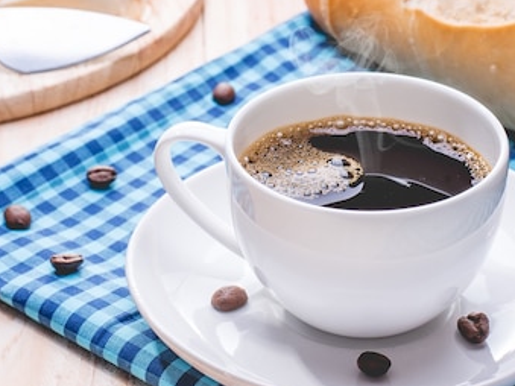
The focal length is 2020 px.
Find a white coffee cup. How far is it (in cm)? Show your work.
Pixel: (351, 242)
Endpoints: (157, 172), (494, 233)
Apparent span = sqrt((494 - 157)^2 + (233 - 172)^2) = 342 px
True span: about 11.1 cm
Distance from the camera = focal length * true span / apparent span = 2020 * 11.1 / 342 = 65.6 cm
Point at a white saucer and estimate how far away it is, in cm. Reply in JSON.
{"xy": [318, 360], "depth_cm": 66.0}
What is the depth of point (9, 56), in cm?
82.2
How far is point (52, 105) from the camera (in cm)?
81.6
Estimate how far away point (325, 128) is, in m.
0.69
